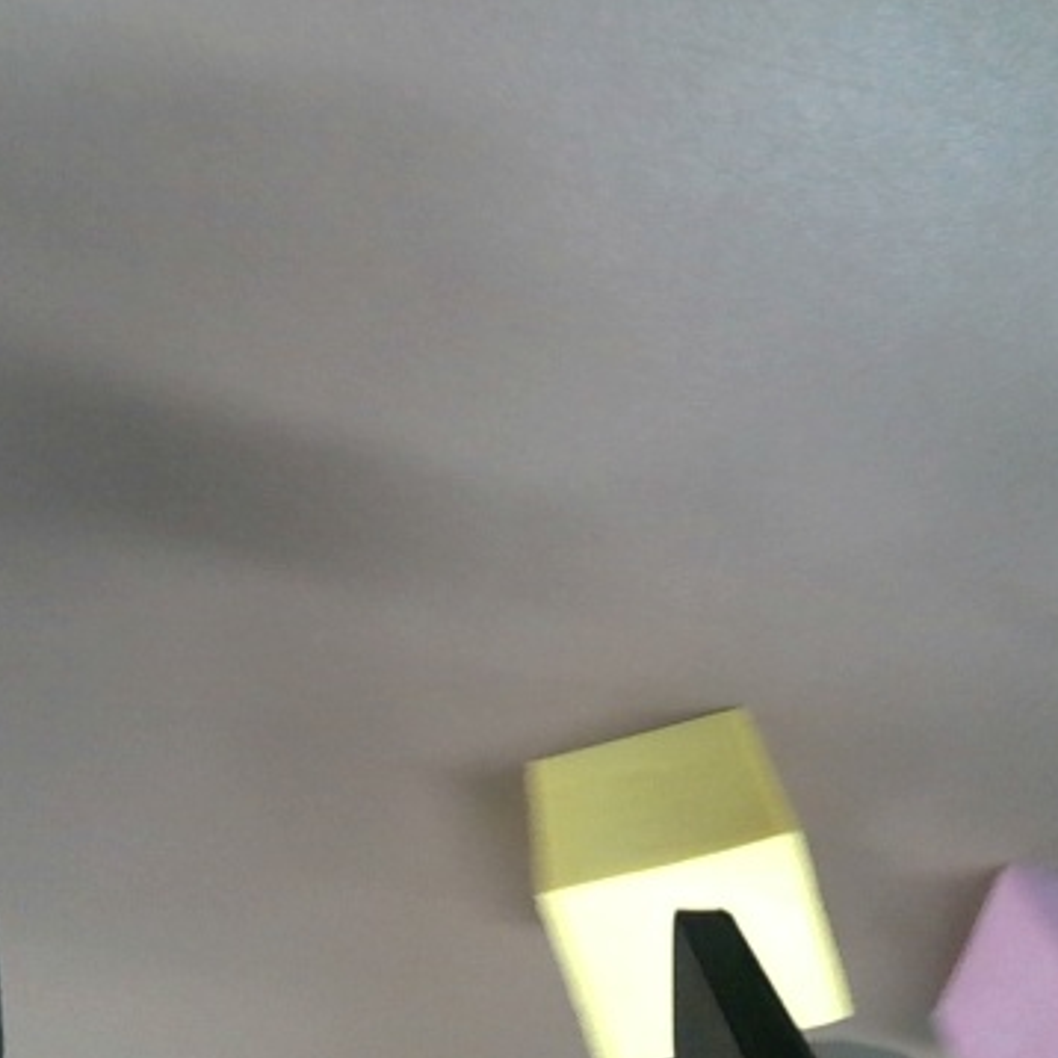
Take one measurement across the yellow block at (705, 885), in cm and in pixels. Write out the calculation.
True size ≈ 6.6 cm
Opposite edges: (544, 928), (812, 857)
Size in pixels = √((812 − 544)² + (928 − 857)²) = 277 px
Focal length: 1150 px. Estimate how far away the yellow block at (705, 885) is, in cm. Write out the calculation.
Distance from the camera = focal length × true size ÷ size in pixels = 1150 × 6.6 ÷ 277 = 27.4 cm
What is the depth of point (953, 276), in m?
0.277
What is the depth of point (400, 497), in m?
0.307
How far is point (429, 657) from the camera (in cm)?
32.3
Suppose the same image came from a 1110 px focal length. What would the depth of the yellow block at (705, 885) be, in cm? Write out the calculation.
Distance from the camera = focal length × true size ÷ size in pixels = 1110 × 6.6 ÷ 277 = 26.4 cm
